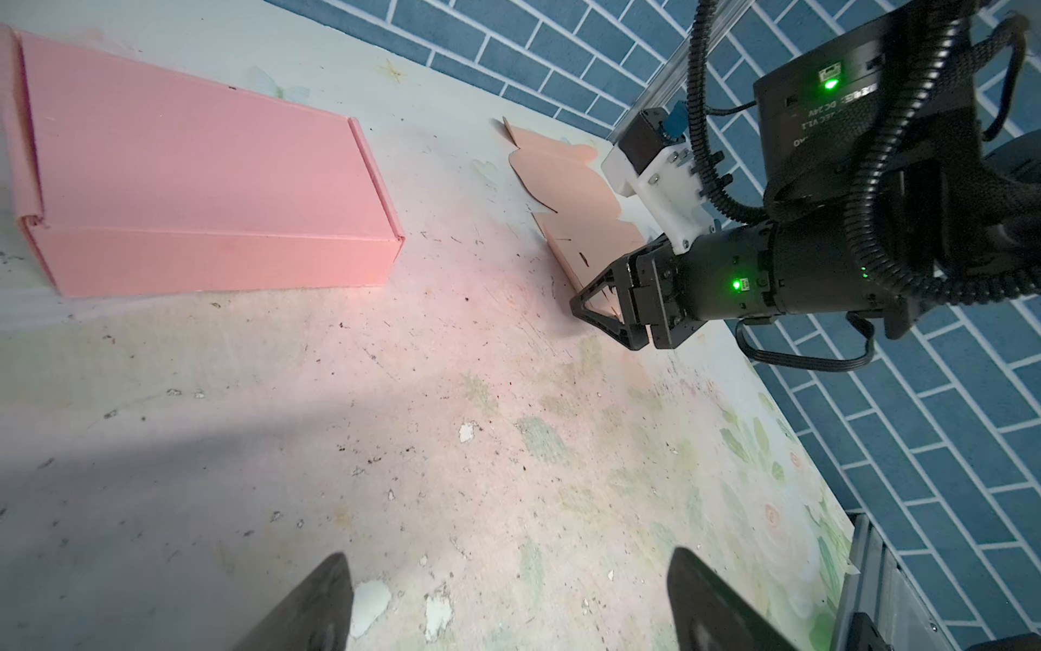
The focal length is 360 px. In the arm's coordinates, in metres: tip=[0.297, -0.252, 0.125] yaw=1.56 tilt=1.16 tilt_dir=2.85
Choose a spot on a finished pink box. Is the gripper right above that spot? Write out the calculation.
Finished pink box: pixel (186, 184)
Going straight down, the gripper lands at: (367, 598)
Error right in the picture ≈ -0.129 m
Error up in the picture ≈ 0.149 m
Picture right, in the arm's axes = (cos(yaw), sin(yaw)) = (cos(1.56), sin(1.56)) = (0.011, 1.000)
Picture up, in the arm's axes = (-sin(yaw), cos(yaw)) = (-1.000, 0.011)
Move = error right × picture right + error up × picture up = -0.129 × (0.011, 1.000) + 0.149 × (-1.000, 0.011) = (-0.150, -0.127) m
Goal = tip + move = (0.297, -0.252) + (-0.150, -0.127) = (0.147, -0.379) m
Length of the move = √((-0.150)² + (-0.127)²) = 0.197 m
Lined up (within 0.02 m)? 0.197 ≥ 0.02, so no
